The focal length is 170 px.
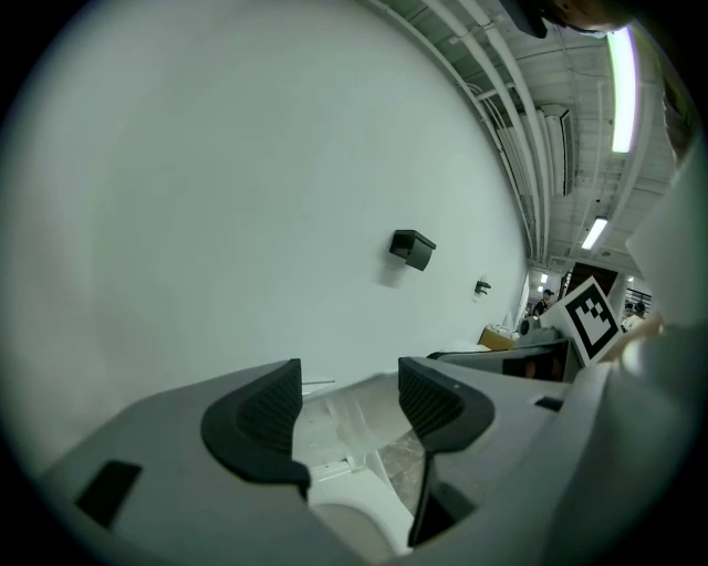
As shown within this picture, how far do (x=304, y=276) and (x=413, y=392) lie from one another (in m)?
0.494

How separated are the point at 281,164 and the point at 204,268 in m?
0.366

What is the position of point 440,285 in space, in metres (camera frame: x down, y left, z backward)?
(0.029, -0.532, -0.947)

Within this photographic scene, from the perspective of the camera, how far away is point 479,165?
38.32 inches

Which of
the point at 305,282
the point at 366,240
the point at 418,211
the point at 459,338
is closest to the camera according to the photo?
the point at 305,282

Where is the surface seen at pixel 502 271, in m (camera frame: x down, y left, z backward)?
(-0.127, -1.961, -1.763)

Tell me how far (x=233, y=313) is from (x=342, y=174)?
22.12 inches

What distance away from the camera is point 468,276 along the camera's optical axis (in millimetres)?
1147

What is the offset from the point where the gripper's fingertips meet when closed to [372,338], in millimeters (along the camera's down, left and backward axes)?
(214, -80, -635)

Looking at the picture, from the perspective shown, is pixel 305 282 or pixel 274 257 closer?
pixel 274 257

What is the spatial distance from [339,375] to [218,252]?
2.200 feet

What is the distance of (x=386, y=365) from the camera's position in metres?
0.856

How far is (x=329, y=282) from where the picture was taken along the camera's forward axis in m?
0.573

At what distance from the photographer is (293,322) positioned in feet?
1.769

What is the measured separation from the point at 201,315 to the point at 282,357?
303 millimetres

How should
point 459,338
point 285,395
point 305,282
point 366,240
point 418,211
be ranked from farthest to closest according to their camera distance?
point 459,338 → point 418,211 → point 366,240 → point 305,282 → point 285,395

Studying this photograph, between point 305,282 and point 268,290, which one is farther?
point 305,282

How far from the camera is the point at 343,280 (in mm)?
600

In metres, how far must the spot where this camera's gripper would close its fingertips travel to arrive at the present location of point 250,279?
0.456

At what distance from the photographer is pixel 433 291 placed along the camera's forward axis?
0.914m

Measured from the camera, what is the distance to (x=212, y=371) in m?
0.423

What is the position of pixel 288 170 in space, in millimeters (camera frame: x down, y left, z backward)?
(-324, 190, -420)

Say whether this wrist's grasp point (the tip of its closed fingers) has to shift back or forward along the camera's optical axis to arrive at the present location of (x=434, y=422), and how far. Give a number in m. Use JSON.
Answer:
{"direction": "back", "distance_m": 0.052}

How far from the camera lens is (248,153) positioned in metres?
0.351

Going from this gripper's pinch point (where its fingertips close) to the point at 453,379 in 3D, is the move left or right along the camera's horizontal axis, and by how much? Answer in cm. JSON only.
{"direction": "right", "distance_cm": 3.4}

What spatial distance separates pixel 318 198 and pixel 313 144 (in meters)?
0.180

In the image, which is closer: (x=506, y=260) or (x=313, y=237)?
(x=313, y=237)
